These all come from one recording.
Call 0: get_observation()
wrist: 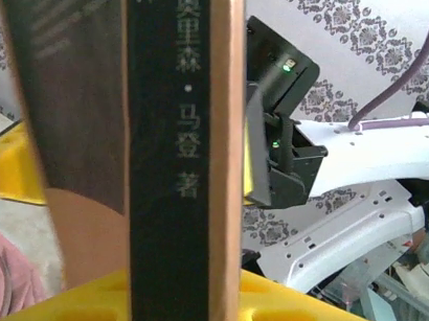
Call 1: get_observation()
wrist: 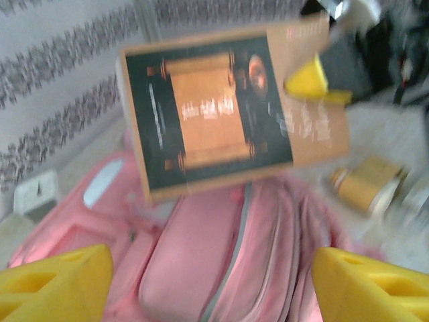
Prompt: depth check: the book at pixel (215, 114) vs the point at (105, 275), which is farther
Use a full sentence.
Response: Comparing the point at (105, 275) and the book at pixel (215, 114), the more distant object is the book at pixel (215, 114).

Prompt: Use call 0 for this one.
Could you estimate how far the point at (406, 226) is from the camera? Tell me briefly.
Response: The camera is separated from the point at (406, 226) by 49.3cm.

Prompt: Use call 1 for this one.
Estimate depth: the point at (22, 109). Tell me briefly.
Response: The point at (22, 109) sits 52.4cm from the camera.

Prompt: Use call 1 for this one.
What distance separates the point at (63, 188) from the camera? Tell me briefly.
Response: The point at (63, 188) is at a depth of 53.0cm.

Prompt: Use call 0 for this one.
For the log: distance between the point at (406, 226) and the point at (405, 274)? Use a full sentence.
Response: The segment joining the point at (406, 226) and the point at (405, 274) has a length of 88.5cm.

